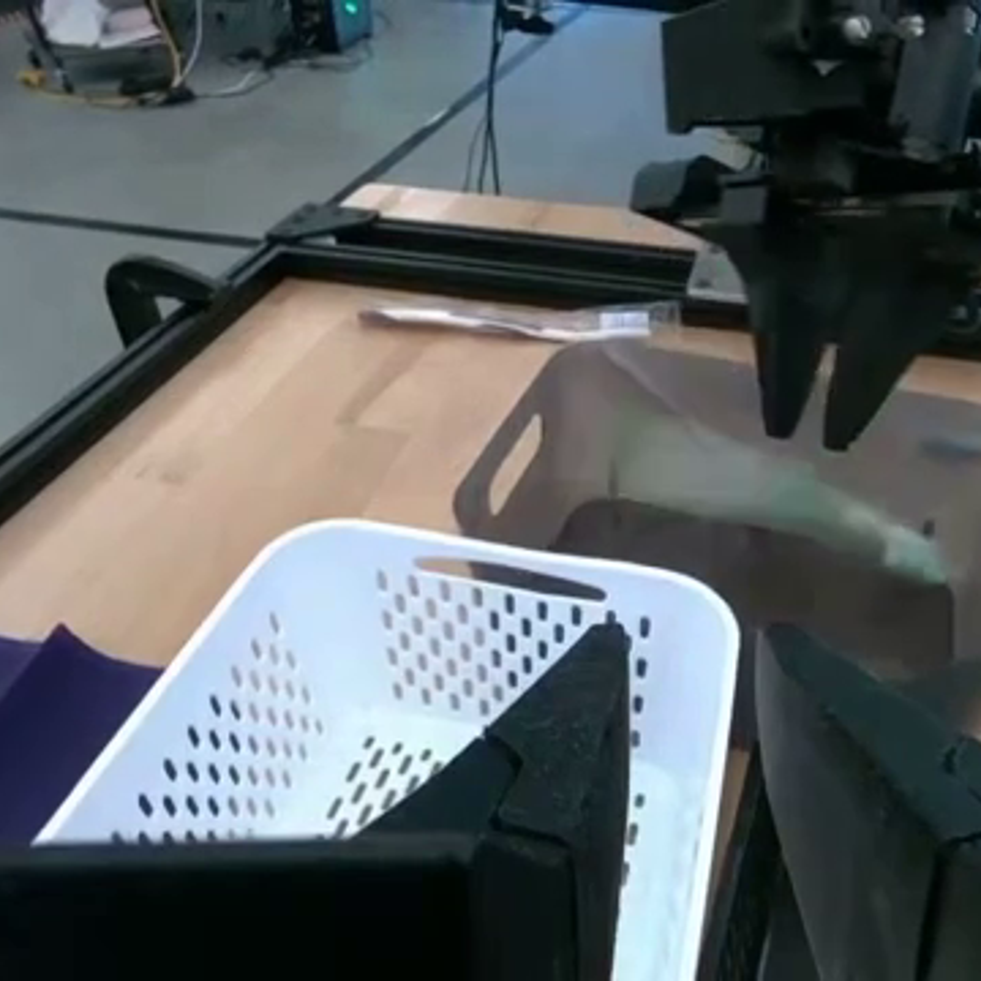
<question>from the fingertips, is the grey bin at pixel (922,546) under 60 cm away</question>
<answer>yep</answer>
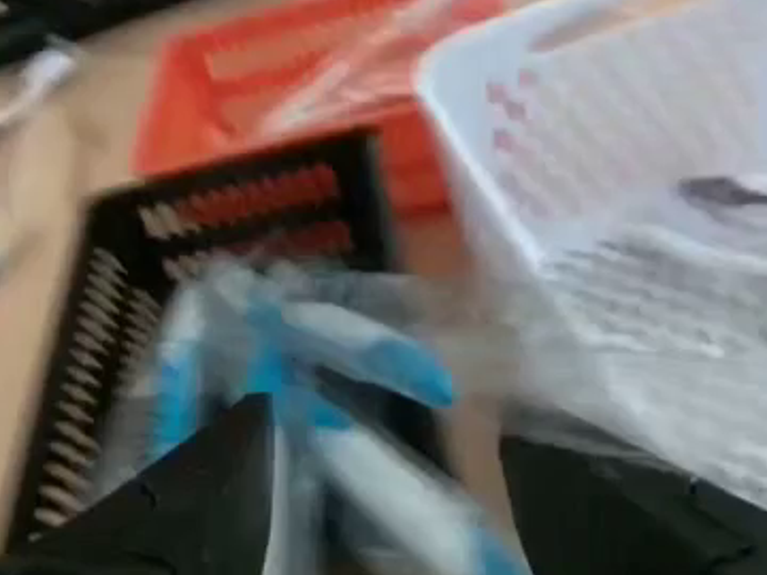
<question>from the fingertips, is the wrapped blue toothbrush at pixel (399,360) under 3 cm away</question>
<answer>nope</answer>
